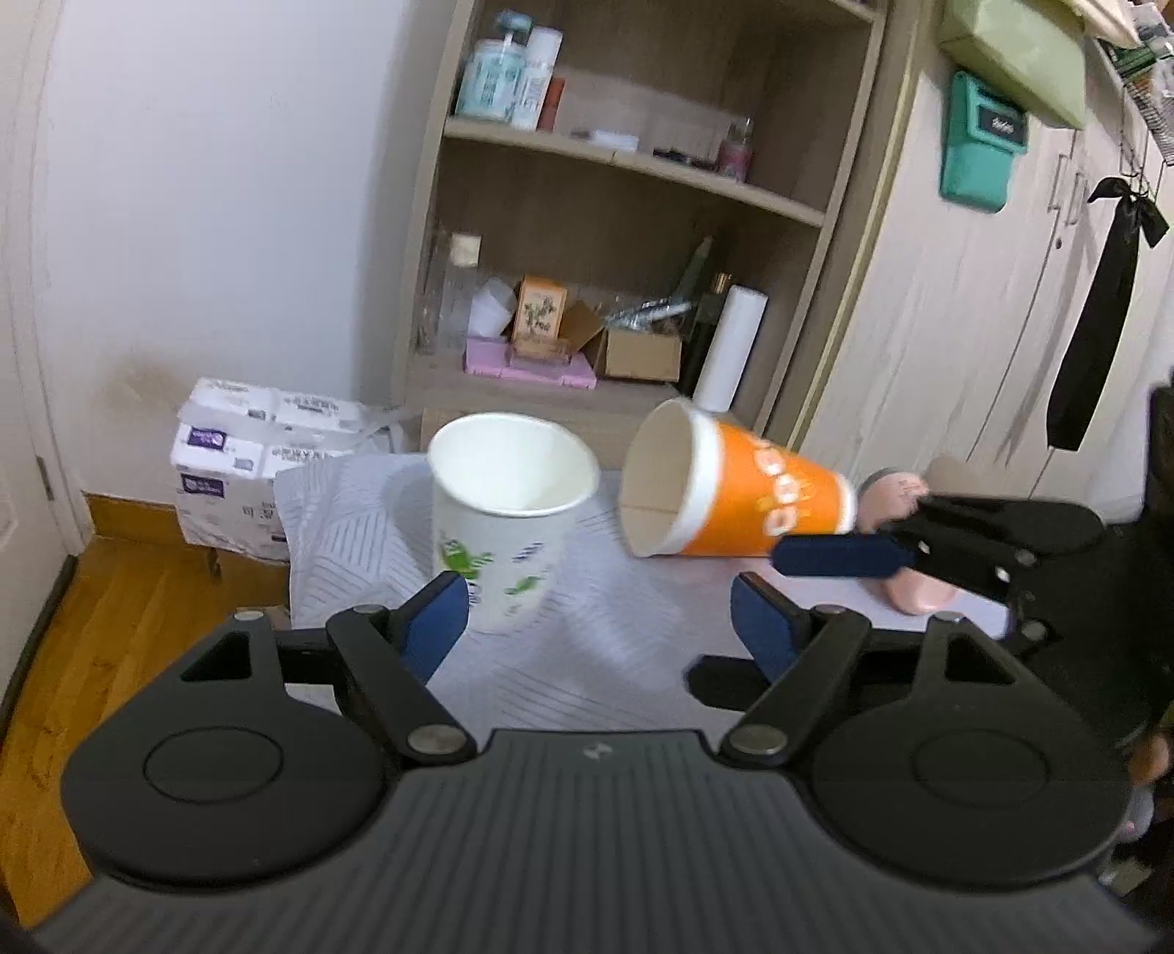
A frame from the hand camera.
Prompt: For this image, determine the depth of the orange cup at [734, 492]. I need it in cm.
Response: I'd say 27.9 centimeters.

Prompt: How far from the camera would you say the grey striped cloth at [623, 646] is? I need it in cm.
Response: 24.7 centimeters or so.

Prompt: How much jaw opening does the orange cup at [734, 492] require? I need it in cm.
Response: Something like 7.6 centimeters.

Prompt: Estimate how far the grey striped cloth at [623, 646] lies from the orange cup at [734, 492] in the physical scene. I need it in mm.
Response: About 98 millimeters apart.

